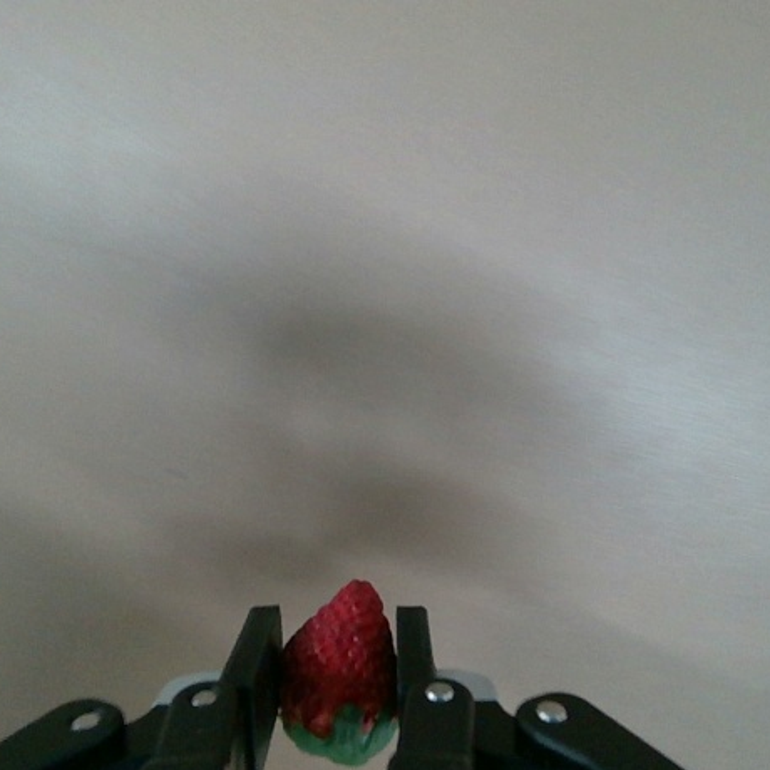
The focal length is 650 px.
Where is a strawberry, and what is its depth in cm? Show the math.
Location: (337, 690)
Edge pixels: (338, 591), (338, 762)
Size in pixels = 762 - 591 = 171 px
True size: about 3.6 cm
Depth = focal length * true size / size in pixels = 650 * 3.6 / 171 = 13.7 cm
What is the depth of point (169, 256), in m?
0.228
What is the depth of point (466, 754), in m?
0.094
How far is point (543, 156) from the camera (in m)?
0.206
